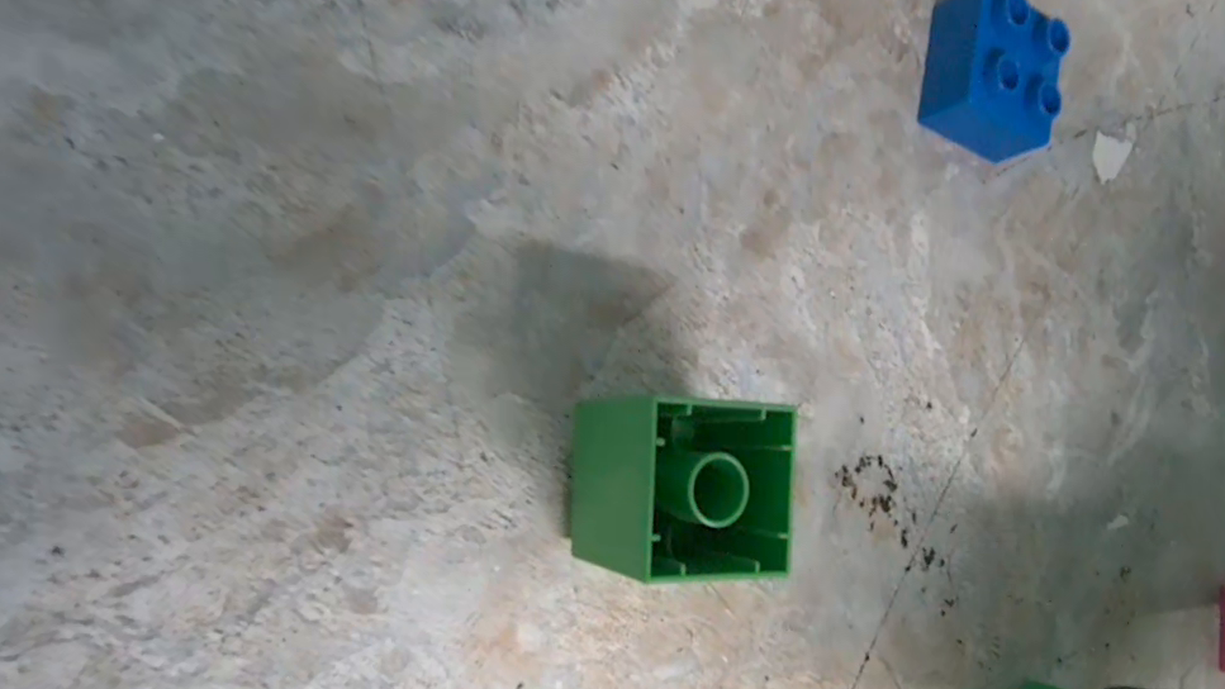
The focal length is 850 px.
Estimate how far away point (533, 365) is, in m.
0.183
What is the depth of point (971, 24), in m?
0.223
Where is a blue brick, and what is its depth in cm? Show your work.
Location: (990, 98)
Opposite edges: (926, 62), (1058, 80)
Span in the image = √((1058 - 926)² + (80 - 62)²) = 133 px
Actual span ≈ 3.5 cm
Depth = focal length · actual span / span in the image = 850 · 3.5 / 133 = 22.4 cm
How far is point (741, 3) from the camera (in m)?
0.206
